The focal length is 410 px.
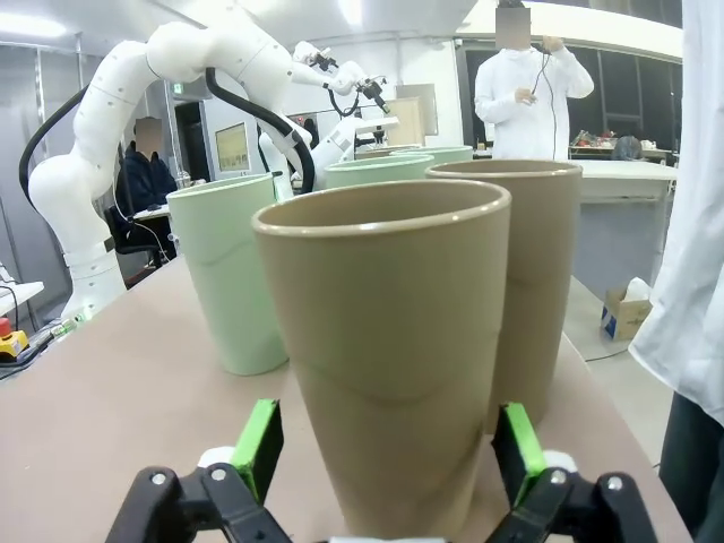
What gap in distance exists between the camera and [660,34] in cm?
435.0

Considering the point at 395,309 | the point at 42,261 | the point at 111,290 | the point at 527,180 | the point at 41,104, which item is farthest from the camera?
the point at 42,261

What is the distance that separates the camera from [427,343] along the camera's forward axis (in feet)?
0.356

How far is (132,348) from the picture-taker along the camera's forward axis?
1.341 feet

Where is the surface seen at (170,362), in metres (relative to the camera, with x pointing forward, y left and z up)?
(0.373, 0.195, -0.079)

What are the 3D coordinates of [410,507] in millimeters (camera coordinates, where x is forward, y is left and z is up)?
(139, -18, -86)

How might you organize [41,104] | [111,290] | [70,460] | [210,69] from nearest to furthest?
[70,460]
[210,69]
[111,290]
[41,104]

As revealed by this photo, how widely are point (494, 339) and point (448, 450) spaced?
0.137ft

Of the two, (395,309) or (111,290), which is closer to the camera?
(395,309)

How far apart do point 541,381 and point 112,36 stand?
524.6cm

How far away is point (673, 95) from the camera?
4.961 m

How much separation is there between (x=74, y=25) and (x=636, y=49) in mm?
7791

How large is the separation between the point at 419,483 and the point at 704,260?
38.9cm

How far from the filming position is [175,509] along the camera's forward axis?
80 mm

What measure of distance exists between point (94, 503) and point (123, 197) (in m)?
3.372

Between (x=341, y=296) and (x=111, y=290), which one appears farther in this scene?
(x=111, y=290)

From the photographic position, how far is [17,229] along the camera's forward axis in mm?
2779

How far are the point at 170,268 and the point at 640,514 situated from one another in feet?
2.537

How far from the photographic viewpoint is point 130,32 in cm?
347.8

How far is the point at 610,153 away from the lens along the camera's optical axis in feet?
18.052

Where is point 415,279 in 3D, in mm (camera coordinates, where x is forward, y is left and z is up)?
(100, -13, 1)

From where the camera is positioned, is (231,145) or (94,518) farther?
(231,145)

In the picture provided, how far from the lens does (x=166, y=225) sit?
2522 mm
